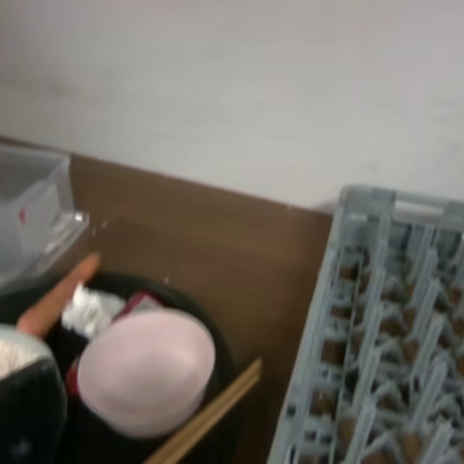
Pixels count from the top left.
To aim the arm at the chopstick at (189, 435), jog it 6.1 cm left and 22.8 cm down.
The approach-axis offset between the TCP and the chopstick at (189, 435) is 17.2 cm.
